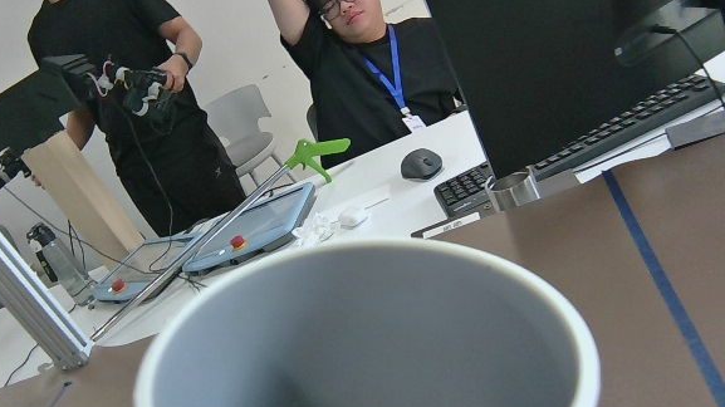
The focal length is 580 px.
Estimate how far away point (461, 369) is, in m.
0.139
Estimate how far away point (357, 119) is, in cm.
156.5
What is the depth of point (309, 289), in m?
0.143
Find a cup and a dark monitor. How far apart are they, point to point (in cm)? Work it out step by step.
Cup: at (375, 376), depth ≈ 15.2 cm
Dark monitor: at (544, 4), depth ≈ 60.9 cm
Gap across the image ≈ 34.3 cm
Depth gap = 60.9 − 15.2 = 45.7 cm
Straight-line distance = √(gap across the image² + depth gap²) = √(34.3² + 45.7²) = 57.1 cm
